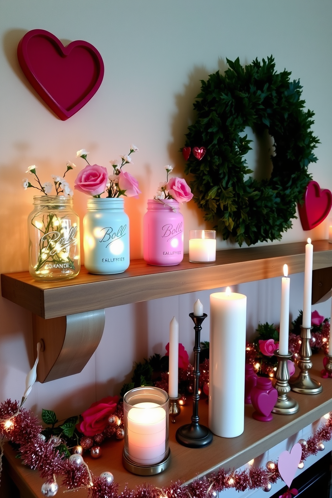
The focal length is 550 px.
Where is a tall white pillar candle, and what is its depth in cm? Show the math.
Pixel: (226, 362)
Edges: (226, 435), (228, 287)
Apparent size = √((228 - 226)² + (435 - 287)²) = 148 px
Real size ≈ 26.6 cm
Distance from the camera = focal length · real size / apparent size = 550 · 26.6 / 148 = 98.9 cm
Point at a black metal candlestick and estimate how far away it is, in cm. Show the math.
Pixel: (195, 428)
Edges: (193, 447), (198, 317)
Apparent size = √((198 - 193)² + (447 - 317)²) = 130 px
Real size ≈ 23.1 cm
Distance from the camera = focal length · real size / apparent size = 550 · 23.1 / 130 = 97.7 cm
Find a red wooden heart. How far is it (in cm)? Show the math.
Pixel: (60, 70)
Edges: (23, 37), (91, 97)
Apparent size = √((91 - 23)² + (97 - 37)²) = 91 px
Real size ≈ 15.3 cm
Distance from the camera = focal length · real size / apparent size = 550 · 15.3 / 91 = 92.5 cm
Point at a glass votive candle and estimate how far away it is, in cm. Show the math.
Pixel: (145, 430)
Edges: (145, 474), (146, 387)
Apparent size = √((146 - 145)² + (474 - 387)²) = 87 px
Real size ≈ 14.4 cm
Distance from the camera = focal length · real size / apparent size = 550 · 14.4 / 87 = 91.0 cm
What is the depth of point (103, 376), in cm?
106.5
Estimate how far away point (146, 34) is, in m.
1.063
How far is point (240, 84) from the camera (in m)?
1.144
